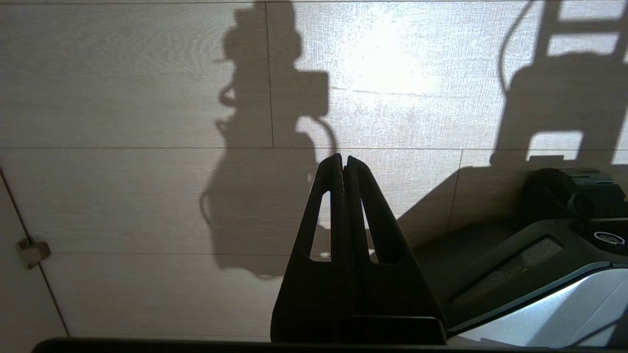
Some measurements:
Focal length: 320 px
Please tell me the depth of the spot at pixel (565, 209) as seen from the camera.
Around 40.1 cm
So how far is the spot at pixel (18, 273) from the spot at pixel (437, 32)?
Around 79.3 cm
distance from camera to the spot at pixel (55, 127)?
Around 49.2 cm
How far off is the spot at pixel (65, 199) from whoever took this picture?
Around 54.1 cm
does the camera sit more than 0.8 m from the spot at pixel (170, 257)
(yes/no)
No
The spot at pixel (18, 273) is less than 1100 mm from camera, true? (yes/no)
Yes
